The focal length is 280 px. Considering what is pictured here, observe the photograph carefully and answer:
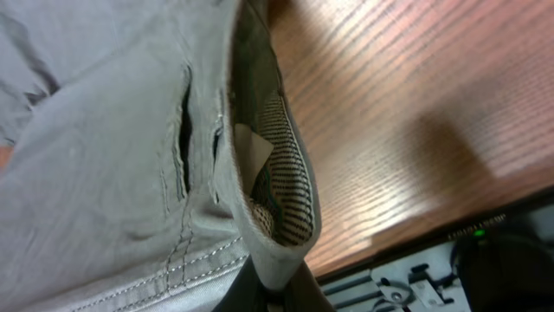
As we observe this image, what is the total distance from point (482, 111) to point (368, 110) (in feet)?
0.28

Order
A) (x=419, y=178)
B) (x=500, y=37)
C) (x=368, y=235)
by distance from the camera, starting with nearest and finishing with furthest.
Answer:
(x=500, y=37) → (x=419, y=178) → (x=368, y=235)

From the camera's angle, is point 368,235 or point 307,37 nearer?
point 307,37

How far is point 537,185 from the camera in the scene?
0.21 metres

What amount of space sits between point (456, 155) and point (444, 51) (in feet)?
0.28

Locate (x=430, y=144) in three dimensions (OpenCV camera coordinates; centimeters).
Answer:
(13.1, -0.9, 23.4)

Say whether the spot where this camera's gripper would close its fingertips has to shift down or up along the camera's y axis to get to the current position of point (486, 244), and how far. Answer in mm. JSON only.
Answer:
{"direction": "down", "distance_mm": 33}

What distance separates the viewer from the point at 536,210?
216 mm

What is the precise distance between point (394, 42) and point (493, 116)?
0.09 m

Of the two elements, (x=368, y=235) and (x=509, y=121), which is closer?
(x=509, y=121)

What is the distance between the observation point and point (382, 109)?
0.778 ft

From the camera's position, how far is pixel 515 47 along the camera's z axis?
0.639ft

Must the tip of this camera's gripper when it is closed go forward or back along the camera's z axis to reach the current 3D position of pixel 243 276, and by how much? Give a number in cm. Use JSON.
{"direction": "back", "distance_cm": 2.7}

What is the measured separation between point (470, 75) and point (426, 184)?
0.308ft

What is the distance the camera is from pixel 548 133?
0.674ft

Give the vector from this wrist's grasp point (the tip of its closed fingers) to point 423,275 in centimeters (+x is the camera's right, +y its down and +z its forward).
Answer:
(11.5, 5.7, 11.9)

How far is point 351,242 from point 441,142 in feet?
0.43

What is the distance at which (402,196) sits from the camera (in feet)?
0.84

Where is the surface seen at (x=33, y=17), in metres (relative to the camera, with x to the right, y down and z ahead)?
(-0.272, -0.155, 0.314)

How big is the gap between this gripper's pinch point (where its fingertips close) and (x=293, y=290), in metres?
0.03

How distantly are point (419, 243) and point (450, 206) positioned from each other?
4.3 cm

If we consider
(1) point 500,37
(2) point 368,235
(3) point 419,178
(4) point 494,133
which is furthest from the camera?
(2) point 368,235

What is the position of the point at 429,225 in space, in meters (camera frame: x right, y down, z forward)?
(0.132, 0.060, 0.238)

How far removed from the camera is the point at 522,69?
198 mm

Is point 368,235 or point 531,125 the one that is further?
point 368,235

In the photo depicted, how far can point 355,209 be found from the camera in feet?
0.91

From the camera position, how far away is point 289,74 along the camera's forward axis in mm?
253
